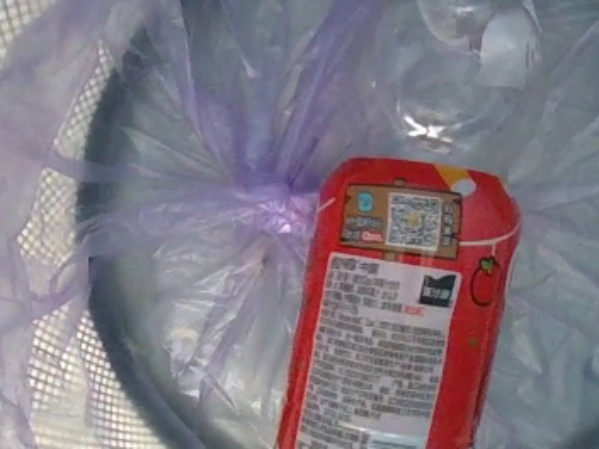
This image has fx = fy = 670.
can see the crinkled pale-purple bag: Yes
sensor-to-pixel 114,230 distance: 24.4 centimetres
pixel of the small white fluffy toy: No small white fluffy toy in this image
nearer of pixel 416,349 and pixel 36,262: Pixel 416,349
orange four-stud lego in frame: No
